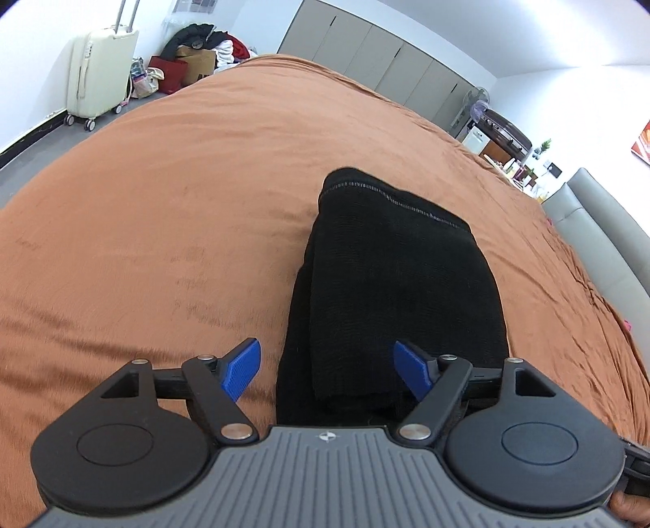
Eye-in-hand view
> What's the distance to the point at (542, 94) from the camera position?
204.3cm
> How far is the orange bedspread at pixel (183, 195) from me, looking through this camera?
28.0cm
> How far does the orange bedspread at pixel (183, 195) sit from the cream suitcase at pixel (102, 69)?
138.3cm
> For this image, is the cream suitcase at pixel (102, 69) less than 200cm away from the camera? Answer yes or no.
Yes
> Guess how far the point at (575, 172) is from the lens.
152.9cm
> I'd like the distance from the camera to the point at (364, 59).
283.8cm
